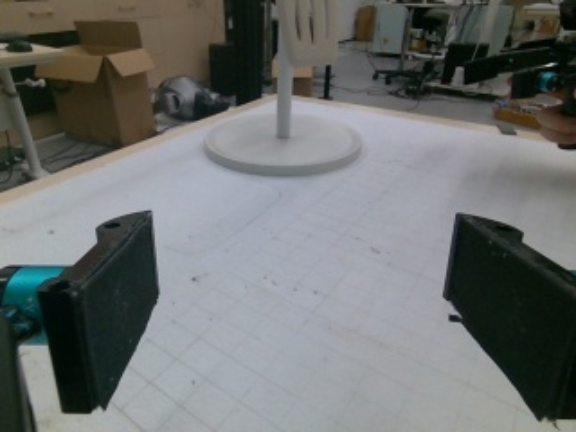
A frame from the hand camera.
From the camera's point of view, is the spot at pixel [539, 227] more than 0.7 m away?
No.

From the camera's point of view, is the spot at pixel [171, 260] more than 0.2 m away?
Yes.

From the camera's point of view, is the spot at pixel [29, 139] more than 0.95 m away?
Yes.

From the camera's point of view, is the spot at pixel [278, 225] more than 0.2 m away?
Yes.

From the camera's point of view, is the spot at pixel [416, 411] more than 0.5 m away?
No.

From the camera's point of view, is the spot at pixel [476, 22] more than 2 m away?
Yes.

